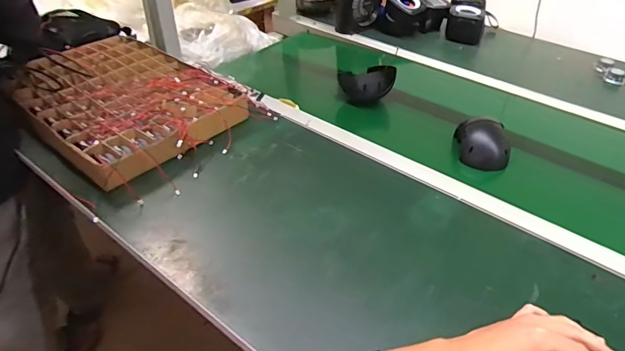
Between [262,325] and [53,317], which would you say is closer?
[262,325]

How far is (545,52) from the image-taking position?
1.243 meters

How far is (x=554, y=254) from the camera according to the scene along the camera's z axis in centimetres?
62.2

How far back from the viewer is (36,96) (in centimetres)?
95.4

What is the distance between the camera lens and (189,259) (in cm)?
64.4

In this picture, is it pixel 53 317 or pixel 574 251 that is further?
pixel 53 317

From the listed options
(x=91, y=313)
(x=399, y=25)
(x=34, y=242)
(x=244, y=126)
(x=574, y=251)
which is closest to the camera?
(x=574, y=251)

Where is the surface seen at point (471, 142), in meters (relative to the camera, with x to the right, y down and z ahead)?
(0.301, -0.062, 0.787)

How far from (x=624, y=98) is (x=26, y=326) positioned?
1651 mm

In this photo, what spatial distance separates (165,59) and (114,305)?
2.894 ft

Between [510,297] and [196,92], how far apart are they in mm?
690

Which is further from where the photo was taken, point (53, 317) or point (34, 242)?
point (53, 317)

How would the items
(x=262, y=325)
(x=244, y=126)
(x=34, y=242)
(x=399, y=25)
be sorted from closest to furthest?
(x=262, y=325) → (x=244, y=126) → (x=34, y=242) → (x=399, y=25)

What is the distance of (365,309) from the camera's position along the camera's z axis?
57.4cm

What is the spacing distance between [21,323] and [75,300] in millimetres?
203

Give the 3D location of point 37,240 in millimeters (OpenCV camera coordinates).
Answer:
(-686, 160, 1154)

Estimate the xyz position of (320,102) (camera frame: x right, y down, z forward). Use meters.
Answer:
(0.032, -0.256, 1.490)

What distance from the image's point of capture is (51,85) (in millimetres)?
979

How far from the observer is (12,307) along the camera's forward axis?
3.788 feet

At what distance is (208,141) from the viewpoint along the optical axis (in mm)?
856

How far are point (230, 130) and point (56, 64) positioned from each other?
0.503m

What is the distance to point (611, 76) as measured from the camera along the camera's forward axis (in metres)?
1.075

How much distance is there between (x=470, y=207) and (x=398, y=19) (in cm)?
78.5
